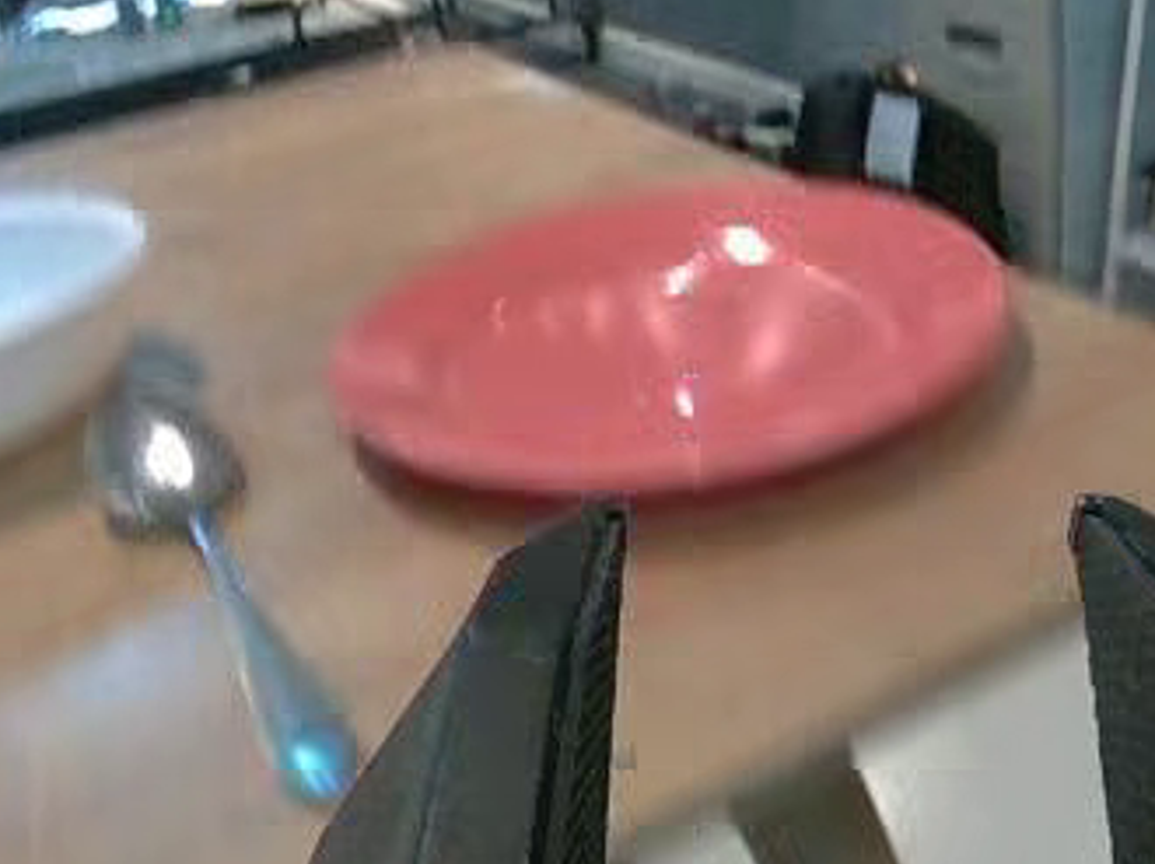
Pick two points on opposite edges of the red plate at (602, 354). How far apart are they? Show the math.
Real size ≈ 19.9 cm
Edges: (338, 403), (1002, 281)
Size in pixels = √((1002 - 338)² + (403 - 281)²) = 675 px
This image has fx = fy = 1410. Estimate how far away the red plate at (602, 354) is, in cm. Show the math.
Distance from the camera = focal length × real size / size in pixels = 1410 × 19.9 / 675 = 41.6 cm
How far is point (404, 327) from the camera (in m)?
0.446
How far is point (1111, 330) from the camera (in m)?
0.410
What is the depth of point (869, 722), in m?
0.281
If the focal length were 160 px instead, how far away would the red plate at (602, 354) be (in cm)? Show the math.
Distance from the camera = focal length × real size / size in pixels = 160 × 19.9 / 675 = 4.7 cm
